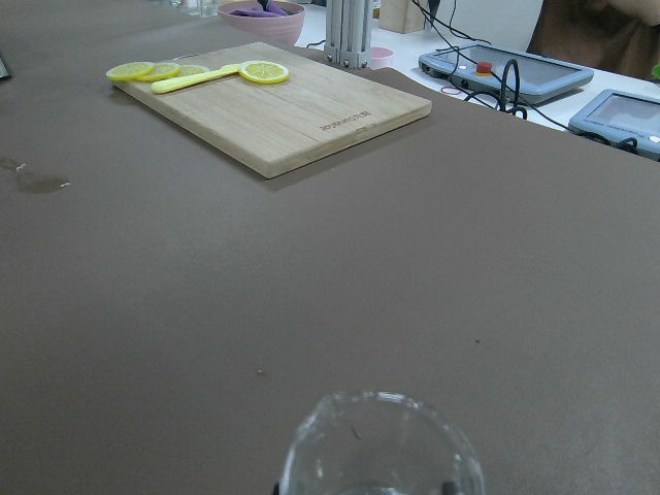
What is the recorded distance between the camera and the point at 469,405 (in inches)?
9.64

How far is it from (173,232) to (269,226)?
71 millimetres

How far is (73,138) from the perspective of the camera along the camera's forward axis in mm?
480

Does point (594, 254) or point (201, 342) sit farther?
point (594, 254)

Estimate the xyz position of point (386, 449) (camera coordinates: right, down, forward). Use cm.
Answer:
(2.4, 9.1, 21.2)

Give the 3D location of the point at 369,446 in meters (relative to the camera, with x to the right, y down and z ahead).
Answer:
(0.017, 0.090, 0.215)

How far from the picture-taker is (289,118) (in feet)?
1.629

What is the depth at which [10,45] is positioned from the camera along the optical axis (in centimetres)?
74.2

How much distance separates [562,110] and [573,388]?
2.403ft

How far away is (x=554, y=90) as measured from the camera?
0.870 meters

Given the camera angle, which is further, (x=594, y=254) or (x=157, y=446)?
(x=594, y=254)

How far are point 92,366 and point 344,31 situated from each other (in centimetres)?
56.0

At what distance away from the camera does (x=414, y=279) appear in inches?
12.69

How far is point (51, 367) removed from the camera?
25.5 centimetres

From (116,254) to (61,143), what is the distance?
208mm

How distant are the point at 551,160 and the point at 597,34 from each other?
113.3cm

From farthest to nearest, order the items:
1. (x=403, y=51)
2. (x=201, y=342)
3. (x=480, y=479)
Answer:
(x=403, y=51) → (x=201, y=342) → (x=480, y=479)

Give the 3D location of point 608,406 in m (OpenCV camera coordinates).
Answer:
(0.144, 0.083, 0.246)

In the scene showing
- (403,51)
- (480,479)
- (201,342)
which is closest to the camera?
(480,479)

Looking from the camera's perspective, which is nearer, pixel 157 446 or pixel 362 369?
pixel 157 446

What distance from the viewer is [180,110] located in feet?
1.659

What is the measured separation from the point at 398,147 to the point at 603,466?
13.31 inches

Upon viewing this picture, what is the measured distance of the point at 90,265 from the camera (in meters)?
0.324
